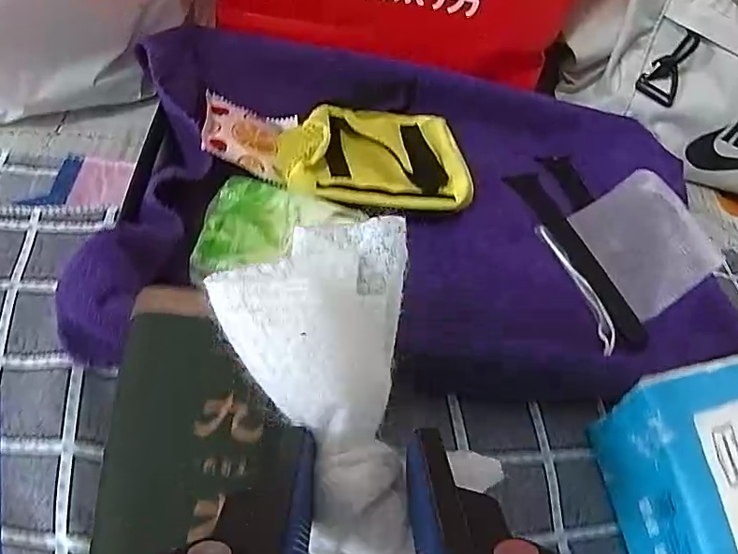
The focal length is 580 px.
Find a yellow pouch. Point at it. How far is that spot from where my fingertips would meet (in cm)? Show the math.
Where the fingertips would meet: pixel (357, 449), depth ≈ 13.1 cm
Yellow pouch: pixel (359, 157), depth ≈ 30.6 cm
Forward = object depth − fingertip depth = 30.6 − 13.1 = 17.5 cm
Right of the fingertips ≈ 0.1 cm
Down from the fingertips ≈ -11.2 cm
Distance = √(forward² + right² + down²) = √(17.5² + 0.1² + (-11.2)²) = 20.8 cm
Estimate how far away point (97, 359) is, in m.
0.225
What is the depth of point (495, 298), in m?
0.298
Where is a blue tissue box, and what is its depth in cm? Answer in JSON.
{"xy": [697, 470], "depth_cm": 20.3}
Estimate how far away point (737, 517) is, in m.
0.193
